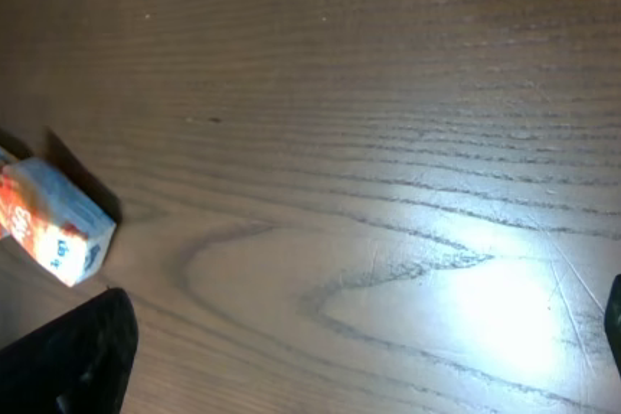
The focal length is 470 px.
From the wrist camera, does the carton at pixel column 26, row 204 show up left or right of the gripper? Left
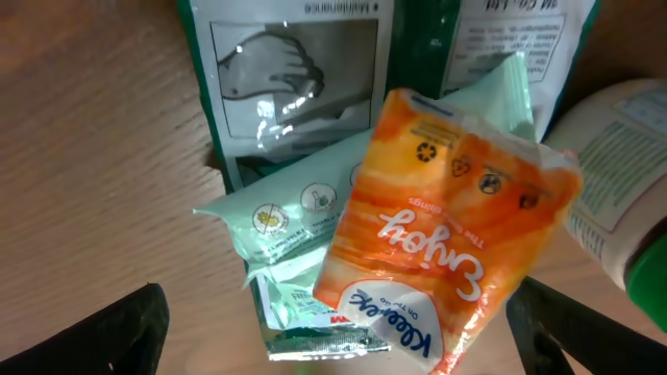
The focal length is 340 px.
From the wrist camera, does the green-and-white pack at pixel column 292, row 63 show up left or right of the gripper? Left
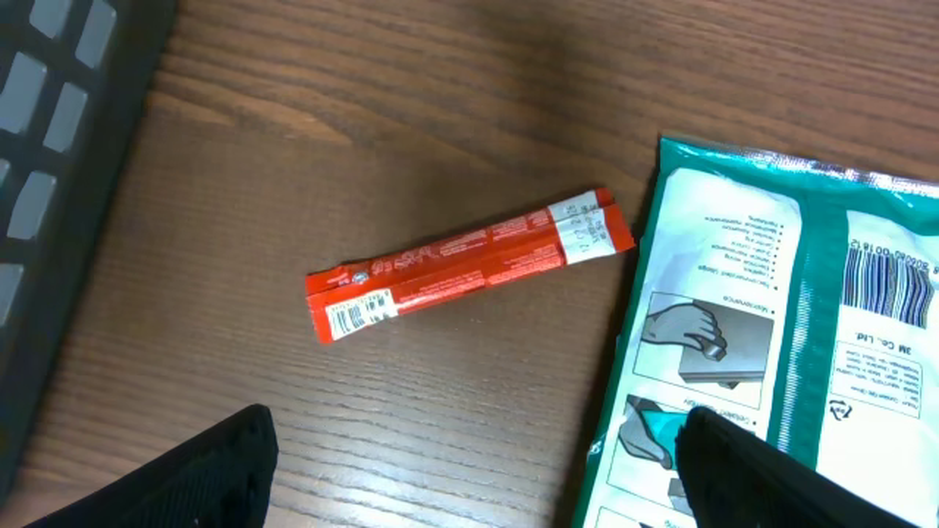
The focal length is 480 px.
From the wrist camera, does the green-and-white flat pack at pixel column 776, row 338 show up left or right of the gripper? Right
